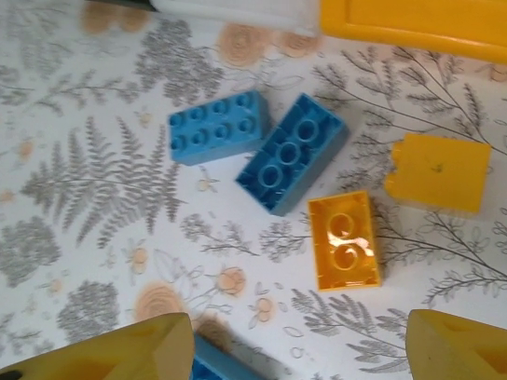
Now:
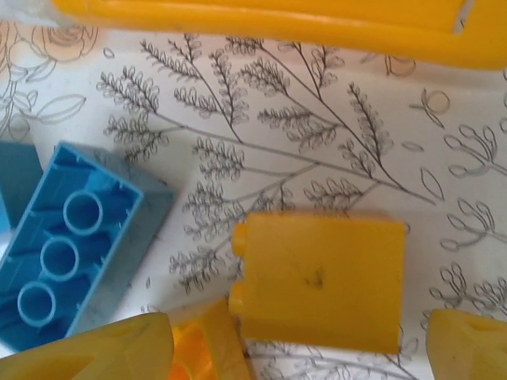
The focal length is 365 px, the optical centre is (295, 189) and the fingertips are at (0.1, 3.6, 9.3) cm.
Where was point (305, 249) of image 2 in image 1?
[434, 153]
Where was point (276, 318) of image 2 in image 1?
[411, 188]
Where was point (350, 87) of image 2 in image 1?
[465, 85]
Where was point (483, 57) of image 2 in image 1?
out of view
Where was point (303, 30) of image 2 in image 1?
[448, 46]
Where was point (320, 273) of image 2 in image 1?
[440, 166]
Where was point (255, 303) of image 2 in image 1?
[401, 180]
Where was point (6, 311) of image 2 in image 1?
[251, 180]
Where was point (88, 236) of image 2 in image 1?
[305, 143]
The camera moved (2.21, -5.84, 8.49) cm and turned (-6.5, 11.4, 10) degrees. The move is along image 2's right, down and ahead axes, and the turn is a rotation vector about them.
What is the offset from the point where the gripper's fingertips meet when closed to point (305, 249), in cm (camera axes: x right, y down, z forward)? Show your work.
In image 1: (434, 153)
Lens distortion: small
Corrected for the turn = (434, 153) rotated by (6.5, -11.4, -10) degrees = (347, 97)
Disparity in y = 97 − 249 = -152 px
Pixels from centre = 97 − 189 = -92 px
Depth = (focal length × move down − pixels from centre × move ahead) / disparity = (365 × (-5.84) − (-92) × 8.49) / (-152) = (-2131.6 − (-781.08)) / (-152) = -1350.52 / (-152) = 8.9 cm
Right of the camera = (x − centre x) × depth / focal length = (305 − 295) × 8.9 / 365 = 0.2 cm
Down from the camera = (y − centre y) × depth / focal length = (249 − 189) × 8.9 / 365 = 1.5 cm
From the fingertips = (right, down, depth) − fingertips = (0.2, 1.5, 8.9) − (0.1, 3.6, 9.3) = (0.1, -2.1, -0.4) cm
Is that point where the fingertips would close? no
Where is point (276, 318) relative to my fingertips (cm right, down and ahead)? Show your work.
In image 1: (411, 188)
Lens distortion: small
Corrected for the turn = (411, 188) rotated by (6.5, -11.4, -10) degrees = (330, 134)
Disparity in y = 134 − 318 = -184 px
Pixels from centre = 134 − 189 = -55 px
Depth = (focal length × move down − pixels from centre × move ahead) / disparity = (365 × (-5.84) − (-55) × 8.49) / (-184) = (-2131.6 − (-466.95)) / (-184) = -1664.65 / (-184) = 9.0 cm
Right of the camera = (x − centre x) × depth / focal length = (276 − 295) × 9.0 / 365 = -0.5 cm
Down from the camera = (y − centre y) × depth / focal length = (318 − 189) × 9.0 / 365 = 3.2 cm
From the fingertips = (right, down, depth) − fingertips = (-0.5, 3.2, 9.0) − (0.1, 3.6, 9.3) = (-0.6, -0.4, -0.3) cm
Is that point where the fingertips would close? yes
